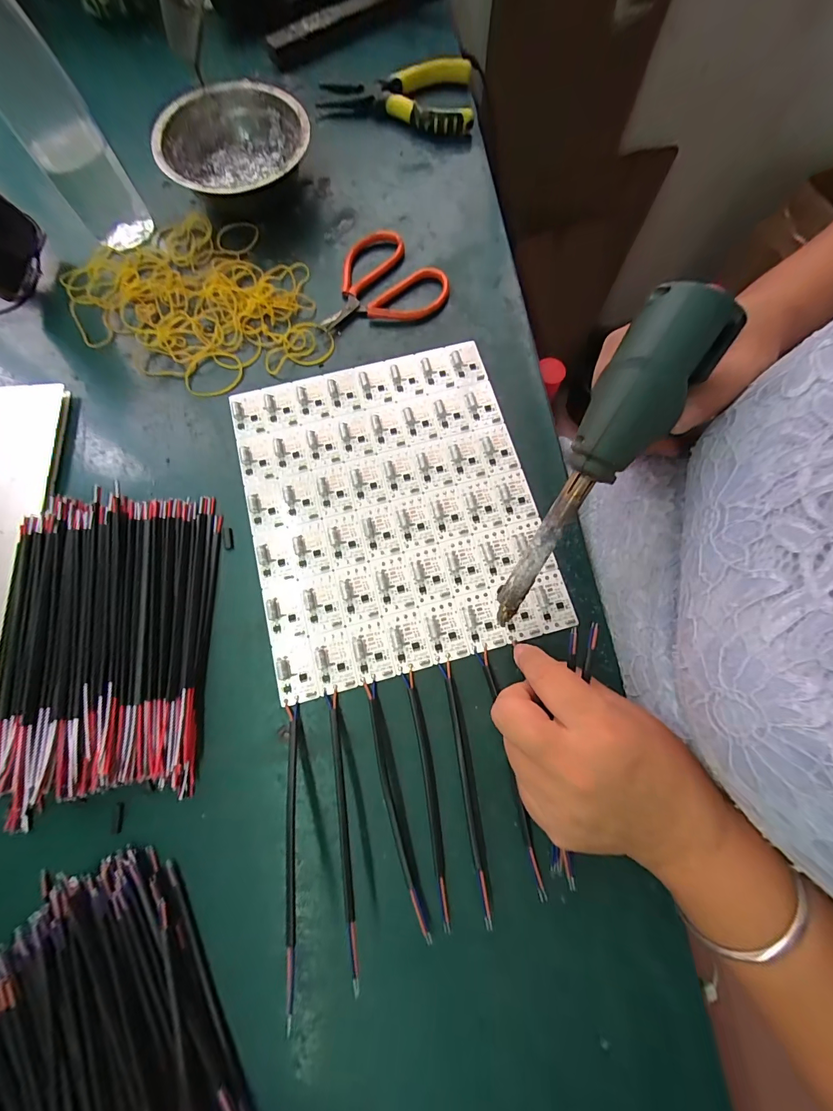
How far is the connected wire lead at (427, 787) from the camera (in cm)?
23.5
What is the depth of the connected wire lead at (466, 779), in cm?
23.3
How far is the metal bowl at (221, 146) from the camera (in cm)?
34.1
